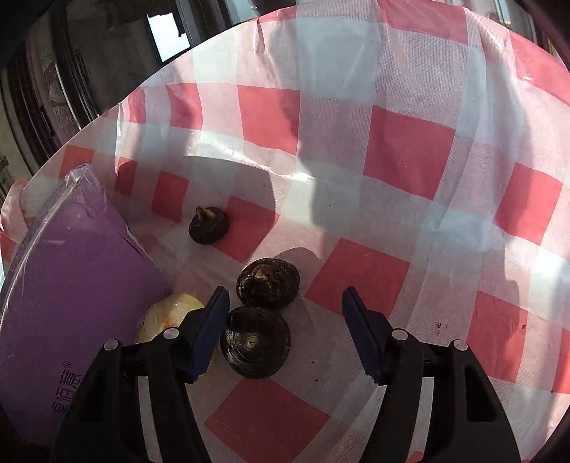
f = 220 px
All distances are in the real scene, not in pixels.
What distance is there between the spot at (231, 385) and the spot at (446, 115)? Just about 20.7cm.
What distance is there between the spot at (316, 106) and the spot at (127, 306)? Just about 19.9cm.
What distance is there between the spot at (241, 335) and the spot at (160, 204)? Just about 20.9cm.
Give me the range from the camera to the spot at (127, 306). I'd say 12.7cm.
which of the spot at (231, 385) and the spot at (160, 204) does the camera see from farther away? The spot at (160, 204), it's more distant.
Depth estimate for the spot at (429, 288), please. Close to 12.0cm.
